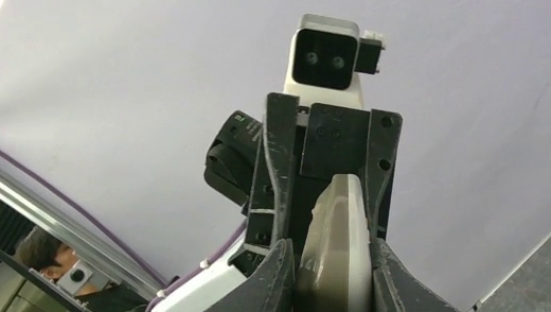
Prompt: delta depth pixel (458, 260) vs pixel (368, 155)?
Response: Looks like 51.9 centimeters.

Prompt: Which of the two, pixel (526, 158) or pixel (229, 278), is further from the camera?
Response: That's pixel (526, 158).

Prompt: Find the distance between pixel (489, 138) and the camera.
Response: Maybe 73.8 centimeters.

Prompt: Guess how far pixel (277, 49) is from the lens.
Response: 76.3 centimeters, roughly.

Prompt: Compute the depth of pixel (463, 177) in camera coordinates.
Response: Roughly 75.9 centimeters from the viewpoint.

